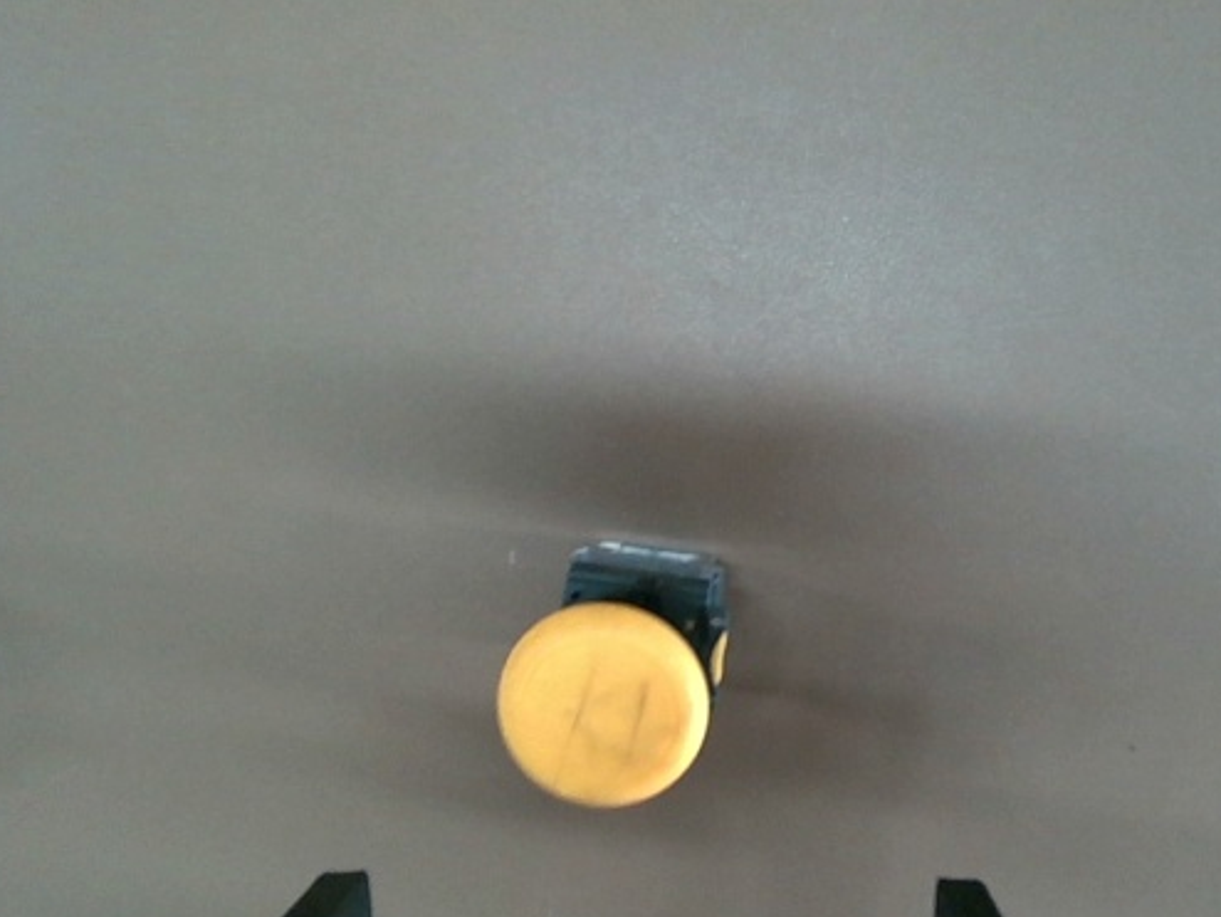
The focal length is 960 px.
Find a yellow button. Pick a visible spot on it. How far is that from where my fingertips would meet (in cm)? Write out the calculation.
Where the fingertips would meet: pixel (662, 903), depth ≈ 16.4 cm
Yellow button: pixel (601, 685), depth ≈ 17.2 cm
Ahead = object depth - fingertip depth = 17.2 - 16.4 = 0.8 cm
Right of the fingertips ≈ -1.1 cm
Down from the fingertips ≈ -3.6 cm
Straight-line distance = sqrt(ahead^2 + right^2 + down^2) = sqrt(0.8^2 + (-1.1)^2 + (-3.6)^2) = 3.8 cm
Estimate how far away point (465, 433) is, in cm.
24.1
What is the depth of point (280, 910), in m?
0.272
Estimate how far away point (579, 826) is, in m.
0.263
